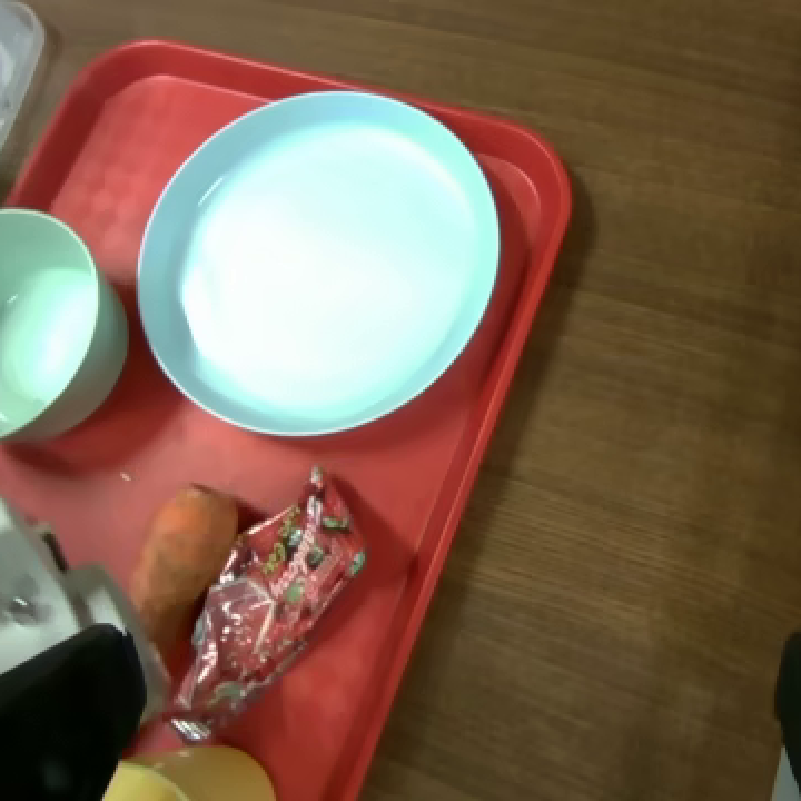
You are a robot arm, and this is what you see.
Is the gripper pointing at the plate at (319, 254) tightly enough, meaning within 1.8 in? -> No.
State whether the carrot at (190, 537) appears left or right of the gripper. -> For the carrot at (190, 537), it's left.
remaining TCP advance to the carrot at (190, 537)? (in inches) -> The carrot at (190, 537): 7 in.
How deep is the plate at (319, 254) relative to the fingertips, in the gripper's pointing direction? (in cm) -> 30 cm.
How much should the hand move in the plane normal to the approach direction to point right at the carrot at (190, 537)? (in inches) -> The gripper should go 5 in left and 4 in down.
